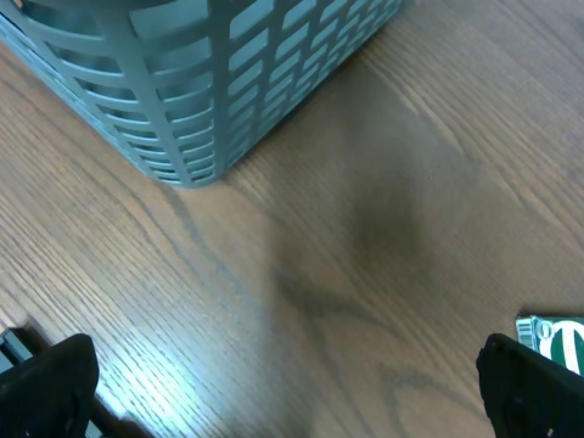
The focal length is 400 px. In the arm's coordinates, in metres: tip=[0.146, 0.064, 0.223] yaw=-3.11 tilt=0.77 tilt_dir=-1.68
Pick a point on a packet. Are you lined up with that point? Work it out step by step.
Packet: at (565, 338)
Spot straight below the gripper: (244, 349)
Error right in the image: about 0.266 m
Error up in the image: about 0.010 m
Image right, in the arm's axes = (cos(yaw), sin(yaw)) = (cos(-3.11), sin(-3.11)) = (-1.000, -0.032)
Image up, in the arm's axes = (-sin(yaw), cos(yaw)) = (0.032, -1.000)
Move = error right * image right + error up * image up = 0.266 * (-1.000, -0.032) + 0.010 * (0.032, -1.000) = (-0.266, -0.019) m
Target = tip + move = (0.146, 0.064) + (-0.266, -0.019) = (-0.120, 0.045) m
Distance to move = sqrt((-0.266)^2 + (-0.019)^2) = 0.267 m
Lined up (within 0.02 m)? 0.267 >= 0.02, so no
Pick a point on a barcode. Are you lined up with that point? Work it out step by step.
Barcode: at (523, 324)
Spot straight below the gripper: (244, 349)
Error right in the image: about 0.239 m
Error up in the image: about 0.021 m
Image right, in the arm's axes = (cos(yaw), sin(yaw)) = (cos(-3.11), sin(-3.11)) = (-1.000, -0.032)
Image up, in the arm's axes = (-sin(yaw), cos(yaw)) = (0.032, -1.000)
Move = error right * image right + error up * image up = 0.239 * (-1.000, -0.032) + 0.021 * (0.032, -1.000) = (-0.238, -0.029) m
Target = tip + move = (0.146, 0.064) + (-0.238, -0.029) = (-0.092, 0.035) m
Distance to move = sqrt((-0.238)^2 + (-0.029)^2) = 0.240 m
Lined up (within 0.02 m)? 0.240 >= 0.02, so no
